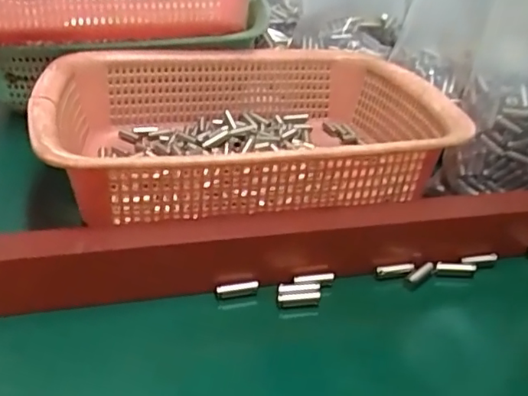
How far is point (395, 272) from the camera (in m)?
0.356
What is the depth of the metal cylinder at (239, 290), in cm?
33.5
